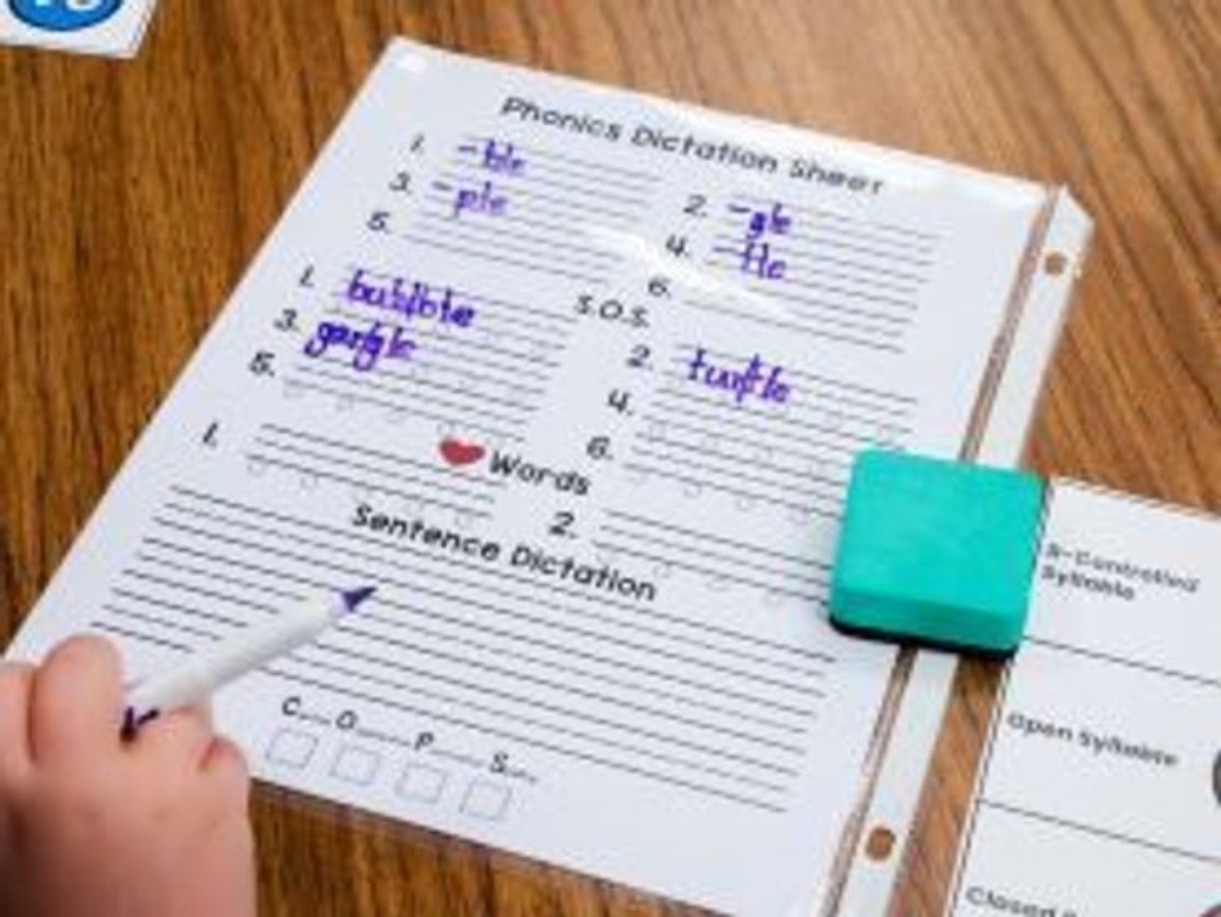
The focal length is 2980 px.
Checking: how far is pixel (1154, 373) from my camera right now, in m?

0.869 meters.

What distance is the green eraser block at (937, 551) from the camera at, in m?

0.801 meters.

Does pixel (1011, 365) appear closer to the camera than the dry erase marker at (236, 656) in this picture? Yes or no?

No.

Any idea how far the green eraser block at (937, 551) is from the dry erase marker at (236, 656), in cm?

19.1 centimeters.

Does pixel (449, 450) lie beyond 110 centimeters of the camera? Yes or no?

No.

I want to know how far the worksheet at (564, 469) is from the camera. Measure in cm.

84.4 centimeters.

